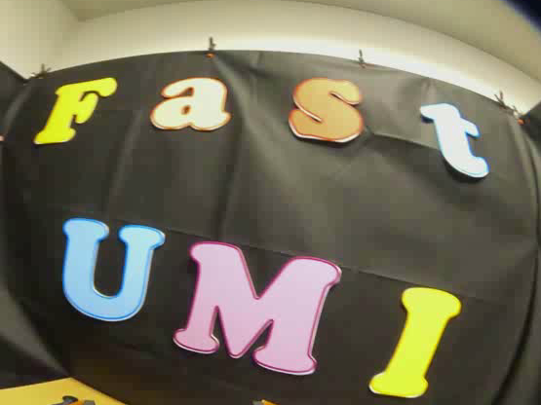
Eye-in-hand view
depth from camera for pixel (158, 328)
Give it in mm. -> The camera is 707 millimeters from pixel (158, 328).
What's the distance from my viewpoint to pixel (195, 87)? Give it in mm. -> 890 millimeters, roughly.
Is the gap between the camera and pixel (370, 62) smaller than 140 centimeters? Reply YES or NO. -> YES
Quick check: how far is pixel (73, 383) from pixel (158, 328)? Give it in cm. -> It's about 50.2 centimeters.
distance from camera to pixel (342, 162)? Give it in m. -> About 0.744 meters.
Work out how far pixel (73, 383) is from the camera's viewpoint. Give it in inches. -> I'd say 29.3 inches.
